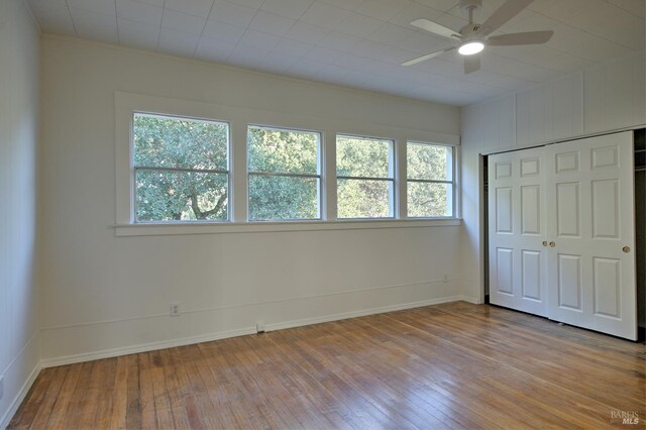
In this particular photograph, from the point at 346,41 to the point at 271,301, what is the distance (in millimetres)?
2783

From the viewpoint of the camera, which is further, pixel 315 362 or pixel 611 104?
pixel 611 104

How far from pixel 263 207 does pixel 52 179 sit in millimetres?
1935

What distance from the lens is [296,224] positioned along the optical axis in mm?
4141

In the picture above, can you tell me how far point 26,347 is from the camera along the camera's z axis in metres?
2.68

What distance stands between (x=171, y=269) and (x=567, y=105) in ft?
15.4

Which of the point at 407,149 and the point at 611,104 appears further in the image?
the point at 407,149

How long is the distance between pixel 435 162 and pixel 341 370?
11.5ft

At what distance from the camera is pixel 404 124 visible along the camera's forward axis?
4941 mm

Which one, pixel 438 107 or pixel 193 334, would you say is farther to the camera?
pixel 438 107

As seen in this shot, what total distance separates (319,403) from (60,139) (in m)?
3.08

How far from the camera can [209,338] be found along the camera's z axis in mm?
3672

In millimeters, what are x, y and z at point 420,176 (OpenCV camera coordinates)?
(1411, -563, 5156)

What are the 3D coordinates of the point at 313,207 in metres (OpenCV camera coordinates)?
(-0.12, -0.09, 4.35)

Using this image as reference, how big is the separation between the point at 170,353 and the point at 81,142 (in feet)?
6.85

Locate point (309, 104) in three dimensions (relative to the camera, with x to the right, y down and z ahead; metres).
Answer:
(-0.16, -1.32, 4.27)

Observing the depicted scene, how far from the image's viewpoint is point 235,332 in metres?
3.81

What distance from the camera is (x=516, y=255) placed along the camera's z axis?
474 cm

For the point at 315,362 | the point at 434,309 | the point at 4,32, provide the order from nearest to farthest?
the point at 4,32 → the point at 315,362 → the point at 434,309

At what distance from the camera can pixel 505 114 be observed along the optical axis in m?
4.78

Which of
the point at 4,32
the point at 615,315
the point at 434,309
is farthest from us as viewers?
the point at 434,309

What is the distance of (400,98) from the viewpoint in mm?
4902

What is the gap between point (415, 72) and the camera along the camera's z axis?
398cm
